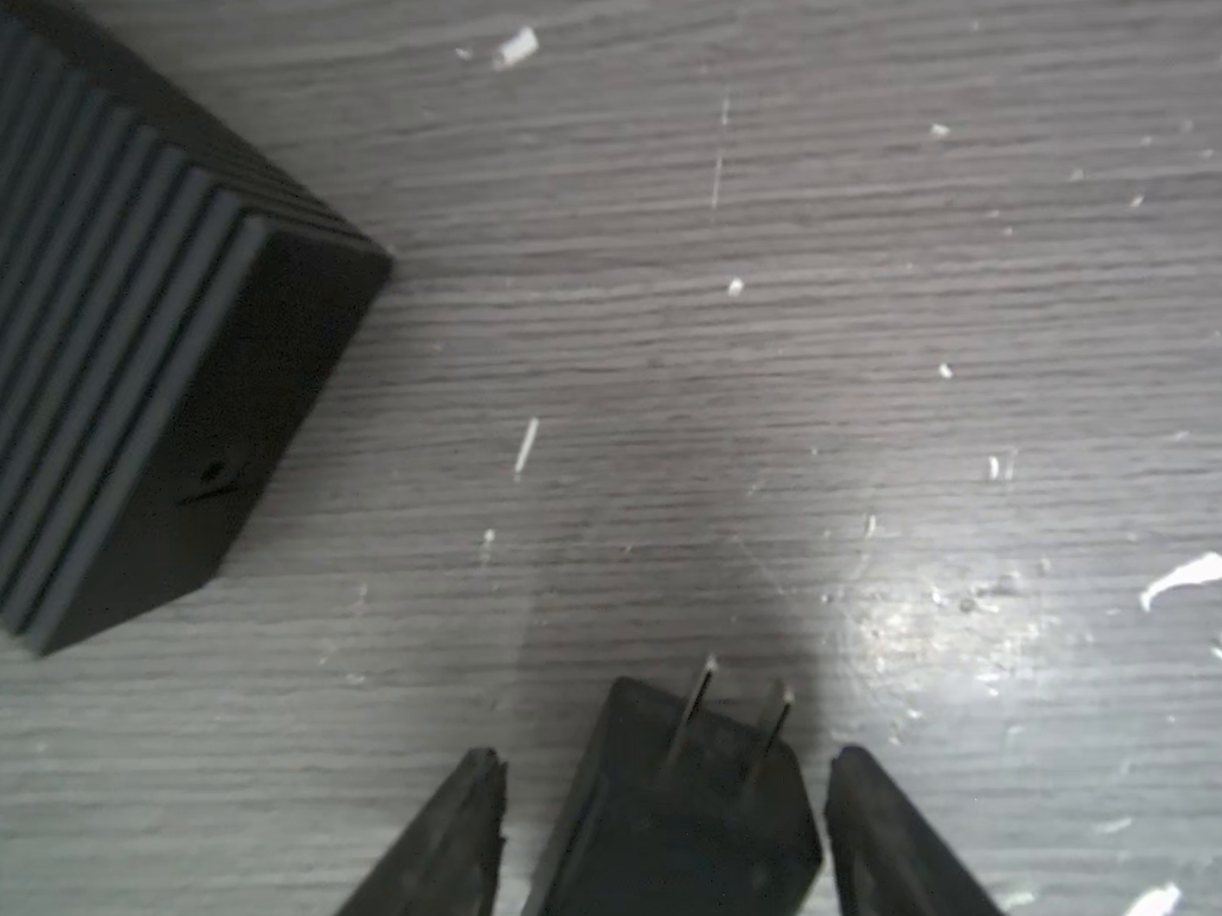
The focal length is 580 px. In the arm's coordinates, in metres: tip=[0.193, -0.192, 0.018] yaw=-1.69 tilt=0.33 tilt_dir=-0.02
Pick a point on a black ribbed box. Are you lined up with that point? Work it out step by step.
Black ribbed box: pixel (89, 297)
Spot straight below the gripper: (655, 740)
Gap right in the picture ≈ -0.068 m
Gap up in the picture ≈ 0.071 m
Picture right, in the arm's axes = (cos(yaw), sin(yaw)) = (cos(-1.69), sin(-1.69)) = (-0.119, -0.993)
Picture up, in the arm's axes = (-sin(yaw), cos(yaw)) = (0.993, -0.119)
Move = gap right × picture right + gap up × picture up = -0.068 × (-0.119, -0.993) + 0.071 × (0.993, -0.119) = (0.079, 0.059) m
Target = tip + move = (0.193, -0.192) + (0.079, 0.059) = (0.272, -0.133) m
Length of the move = √(0.079² + 0.059²) = 0.099 m
Lined up (within 0.02 m)? 0.099 ≥ 0.02, so no
